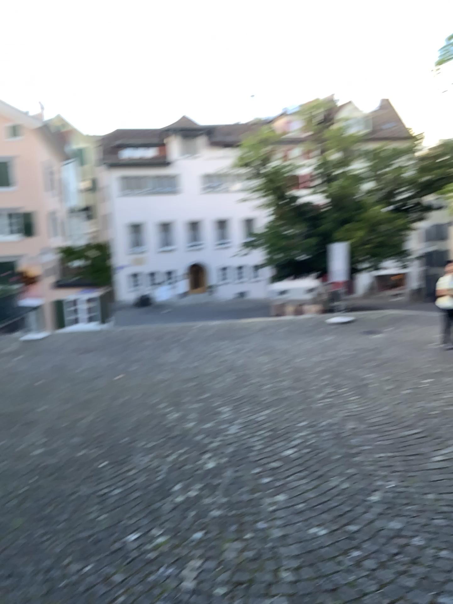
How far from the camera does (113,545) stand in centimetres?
260

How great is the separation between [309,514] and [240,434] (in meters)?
1.61

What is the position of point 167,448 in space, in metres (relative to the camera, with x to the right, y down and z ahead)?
(-0.47, 1.23, 4.08)

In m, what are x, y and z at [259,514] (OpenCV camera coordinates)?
(0.19, 1.21, 2.80)

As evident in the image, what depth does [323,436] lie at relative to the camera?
4.13 metres

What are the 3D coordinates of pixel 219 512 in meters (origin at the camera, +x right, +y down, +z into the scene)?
(-0.03, 1.23, 2.86)

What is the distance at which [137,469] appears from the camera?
12.0ft

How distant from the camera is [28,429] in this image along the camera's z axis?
490 cm

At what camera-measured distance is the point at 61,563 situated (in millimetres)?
2455

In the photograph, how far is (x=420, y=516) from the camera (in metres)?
2.67

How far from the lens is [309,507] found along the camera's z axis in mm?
2857

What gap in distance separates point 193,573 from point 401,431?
2.43 meters

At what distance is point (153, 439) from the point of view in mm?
4348

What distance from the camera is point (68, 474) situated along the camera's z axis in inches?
144

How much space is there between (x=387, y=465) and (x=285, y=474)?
2.30 ft
